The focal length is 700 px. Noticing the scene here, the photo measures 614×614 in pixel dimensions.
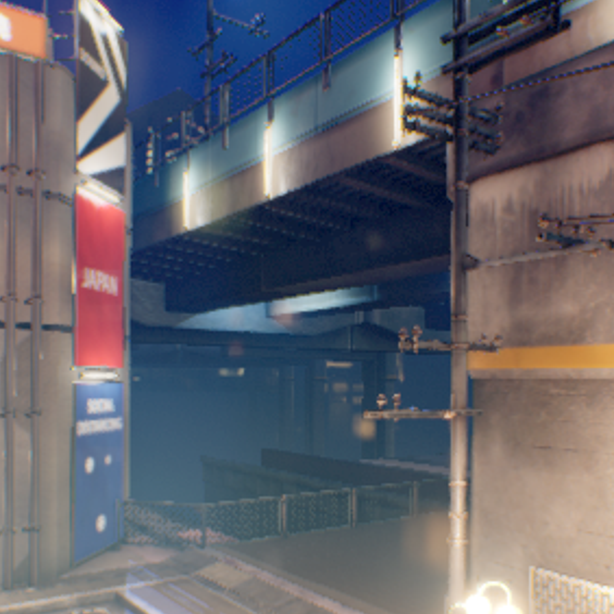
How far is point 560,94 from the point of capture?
10.5 m

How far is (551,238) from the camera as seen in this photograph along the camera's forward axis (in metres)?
8.08

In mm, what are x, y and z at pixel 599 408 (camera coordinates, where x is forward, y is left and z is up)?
(9576, -4143, -1453)

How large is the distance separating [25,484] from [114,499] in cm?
334

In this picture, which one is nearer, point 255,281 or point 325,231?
point 325,231

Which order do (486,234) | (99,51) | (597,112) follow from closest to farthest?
(597,112)
(486,234)
(99,51)

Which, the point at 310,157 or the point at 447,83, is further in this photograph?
the point at 310,157

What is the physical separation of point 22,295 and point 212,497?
988 inches

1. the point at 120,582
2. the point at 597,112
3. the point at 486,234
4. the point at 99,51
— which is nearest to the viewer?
the point at 597,112

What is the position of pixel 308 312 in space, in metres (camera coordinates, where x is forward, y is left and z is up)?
(33.45, -0.12, -0.40)

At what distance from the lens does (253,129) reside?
775 inches

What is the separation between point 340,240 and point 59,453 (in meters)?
10.5

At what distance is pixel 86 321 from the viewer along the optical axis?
17.3m

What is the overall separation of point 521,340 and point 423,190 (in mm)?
7933

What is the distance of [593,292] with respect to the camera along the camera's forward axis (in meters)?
9.78

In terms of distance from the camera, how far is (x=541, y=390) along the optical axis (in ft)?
34.2

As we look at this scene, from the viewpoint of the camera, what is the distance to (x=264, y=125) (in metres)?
19.2

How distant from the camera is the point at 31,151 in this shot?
16346mm

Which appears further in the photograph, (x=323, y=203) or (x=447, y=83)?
(x=323, y=203)

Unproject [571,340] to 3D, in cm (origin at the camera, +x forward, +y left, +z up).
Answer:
(1000, -387, -52)

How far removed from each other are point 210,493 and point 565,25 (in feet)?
112

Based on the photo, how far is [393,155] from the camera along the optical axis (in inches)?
593

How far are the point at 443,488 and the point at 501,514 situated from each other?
1398 cm
